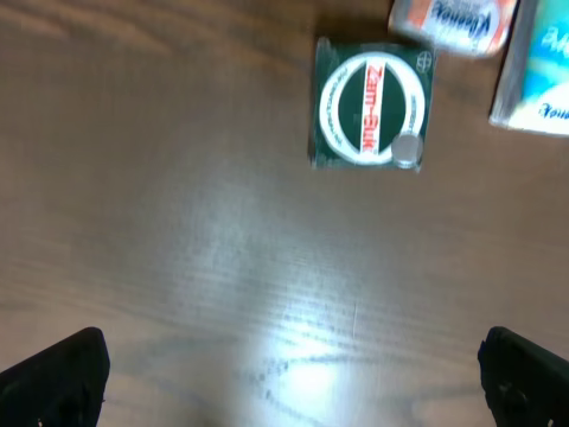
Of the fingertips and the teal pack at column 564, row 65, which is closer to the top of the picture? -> The teal pack at column 564, row 65.
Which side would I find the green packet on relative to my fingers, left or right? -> Right.
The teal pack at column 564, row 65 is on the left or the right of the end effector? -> Right.
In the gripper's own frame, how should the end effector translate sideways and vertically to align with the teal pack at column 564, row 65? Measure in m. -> Right: 0.133 metres / up: 0.056 metres.
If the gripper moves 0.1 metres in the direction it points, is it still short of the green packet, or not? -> Yep.
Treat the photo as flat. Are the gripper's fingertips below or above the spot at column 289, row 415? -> Above.
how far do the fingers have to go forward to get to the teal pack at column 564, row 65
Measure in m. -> 0.126 metres.
